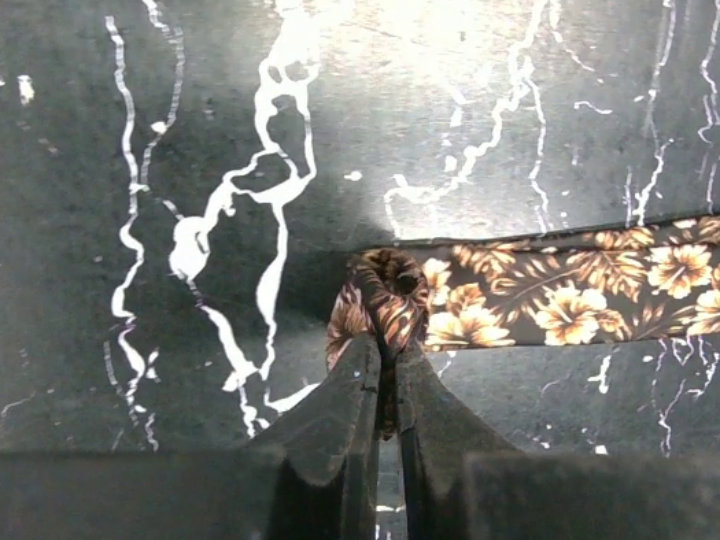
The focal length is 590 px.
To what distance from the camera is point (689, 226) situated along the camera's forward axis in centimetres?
20.6

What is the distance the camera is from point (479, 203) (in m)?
0.201

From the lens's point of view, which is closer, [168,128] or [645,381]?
[168,128]

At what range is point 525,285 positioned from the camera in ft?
0.662

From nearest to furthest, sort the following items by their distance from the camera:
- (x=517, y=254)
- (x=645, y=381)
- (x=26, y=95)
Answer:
(x=26, y=95) < (x=517, y=254) < (x=645, y=381)

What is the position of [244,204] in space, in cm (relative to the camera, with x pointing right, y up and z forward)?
(-3.6, 2.1, 19.2)

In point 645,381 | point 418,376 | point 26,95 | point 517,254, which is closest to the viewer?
point 418,376

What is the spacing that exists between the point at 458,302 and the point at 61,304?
0.129 m

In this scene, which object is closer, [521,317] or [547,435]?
[521,317]

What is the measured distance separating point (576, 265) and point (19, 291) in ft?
0.599

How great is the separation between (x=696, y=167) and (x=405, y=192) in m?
0.107

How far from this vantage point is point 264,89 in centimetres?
18.3

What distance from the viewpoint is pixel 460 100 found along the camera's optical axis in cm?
19.1

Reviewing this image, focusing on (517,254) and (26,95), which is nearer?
(26,95)

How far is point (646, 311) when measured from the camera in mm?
209

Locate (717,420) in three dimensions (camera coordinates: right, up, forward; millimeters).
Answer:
(152, -64, 240)

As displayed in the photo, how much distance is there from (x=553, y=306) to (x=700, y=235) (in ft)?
0.201

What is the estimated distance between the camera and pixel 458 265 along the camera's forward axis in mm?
200

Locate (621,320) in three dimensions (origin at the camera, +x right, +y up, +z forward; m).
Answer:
(0.095, -0.018, 0.209)

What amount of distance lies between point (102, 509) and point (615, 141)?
20.5 cm

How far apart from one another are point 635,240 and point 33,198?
0.198 m

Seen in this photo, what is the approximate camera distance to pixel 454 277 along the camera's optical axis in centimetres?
20.0

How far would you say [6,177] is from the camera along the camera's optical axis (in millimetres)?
182
